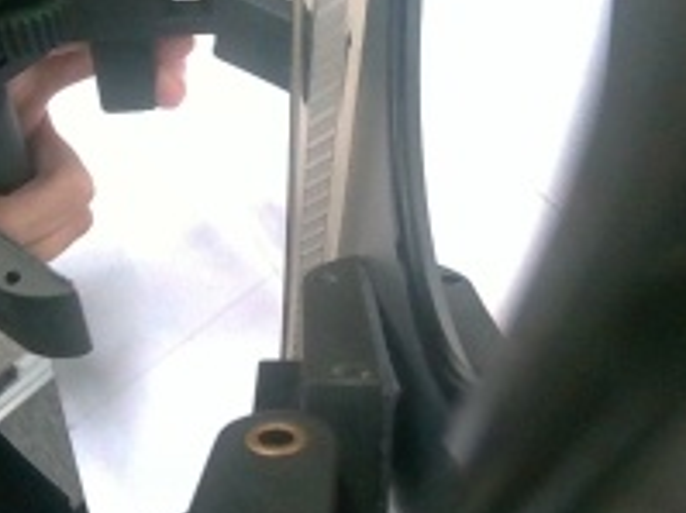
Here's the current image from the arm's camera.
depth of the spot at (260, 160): 34.4 cm
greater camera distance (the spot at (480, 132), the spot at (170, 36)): the spot at (480, 132)
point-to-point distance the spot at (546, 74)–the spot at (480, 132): 3.4 cm
